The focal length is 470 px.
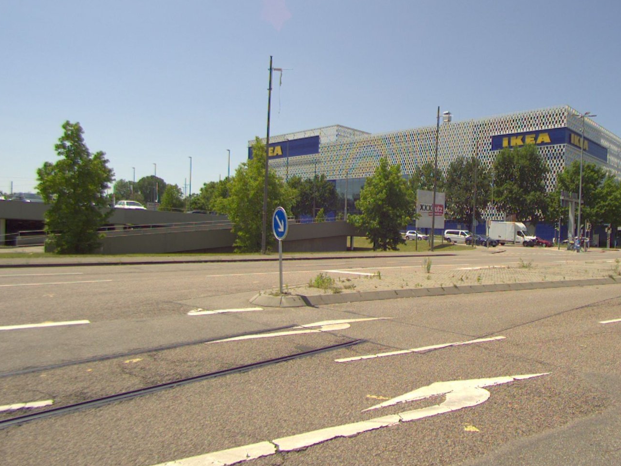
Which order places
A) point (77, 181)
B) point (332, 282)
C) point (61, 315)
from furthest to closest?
point (77, 181) > point (332, 282) > point (61, 315)

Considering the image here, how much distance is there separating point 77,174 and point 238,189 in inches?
393

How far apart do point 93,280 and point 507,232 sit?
59.1 meters

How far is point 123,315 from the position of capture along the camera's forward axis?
25.5 feet

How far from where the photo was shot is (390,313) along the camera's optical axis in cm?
821

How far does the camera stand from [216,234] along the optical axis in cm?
3488

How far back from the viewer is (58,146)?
86.7ft

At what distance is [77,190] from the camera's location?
83.1 feet

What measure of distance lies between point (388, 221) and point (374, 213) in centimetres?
159

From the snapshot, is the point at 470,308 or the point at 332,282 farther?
the point at 332,282

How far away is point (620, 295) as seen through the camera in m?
10.9

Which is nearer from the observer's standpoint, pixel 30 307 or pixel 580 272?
pixel 30 307

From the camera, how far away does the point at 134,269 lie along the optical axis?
16.3 metres

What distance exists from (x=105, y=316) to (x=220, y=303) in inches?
77.3

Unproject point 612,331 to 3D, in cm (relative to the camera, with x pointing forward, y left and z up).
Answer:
(683, -465, -146)

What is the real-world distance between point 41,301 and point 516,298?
9.49 metres

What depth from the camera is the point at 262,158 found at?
3448 cm

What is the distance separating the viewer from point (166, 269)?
16536 mm

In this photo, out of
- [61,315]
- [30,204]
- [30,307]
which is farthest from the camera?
[30,204]

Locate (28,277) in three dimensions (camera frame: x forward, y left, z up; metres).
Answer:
(13.32, 7.31, -1.13)

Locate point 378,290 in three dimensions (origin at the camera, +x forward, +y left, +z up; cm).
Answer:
(1063, -155, -125)

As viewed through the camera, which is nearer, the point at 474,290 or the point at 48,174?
the point at 474,290

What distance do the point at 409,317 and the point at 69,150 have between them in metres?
24.3
